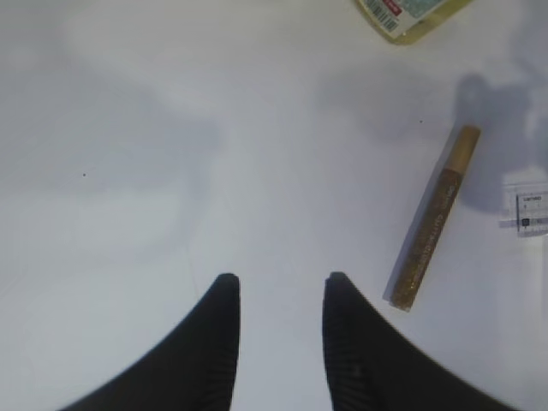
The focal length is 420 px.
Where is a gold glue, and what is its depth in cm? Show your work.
Pixel: (432, 218)
Edges: (398, 307), (471, 127)
Size in the image = √((471 − 398)² + (307 − 127)²) = 194 px
Physical size ≈ 12.9 cm
Depth = focal length × physical size / size in the image = 420 × 12.9 / 194 = 27.9 cm
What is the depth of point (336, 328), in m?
0.099
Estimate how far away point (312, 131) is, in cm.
28.0
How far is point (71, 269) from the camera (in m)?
0.269
